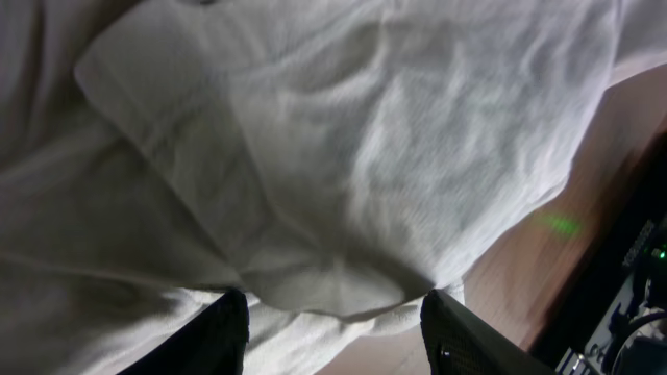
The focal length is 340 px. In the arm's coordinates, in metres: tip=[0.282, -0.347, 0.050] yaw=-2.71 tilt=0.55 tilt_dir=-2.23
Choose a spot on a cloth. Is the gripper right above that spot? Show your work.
Cloth: pixel (293, 150)
Where the gripper would land: (279, 251)
Offset right in the image ≈ 0.007 m
Offset up in the image ≈ 0.040 m
Image right, in the arm's axes = (cos(yaw), sin(yaw)) = (cos(-2.71), sin(-2.71)) = (-0.908, -0.418)
Image up, in the arm's axes = (-sin(yaw), cos(yaw)) = (0.418, -0.908)
Move = offset right · image right + offset up · image up = 0.007 · (-0.908, -0.418) + 0.040 · (0.418, -0.908) = (0.010, -0.039) m
Target = tip + move = (0.282, -0.347) + (0.010, -0.039) = (0.292, -0.386) m
Length of the move = √(0.010² + (-0.039)²) = 0.040 m
Lined up (within 0.02 m)? 0.040 ≥ 0.02, so no
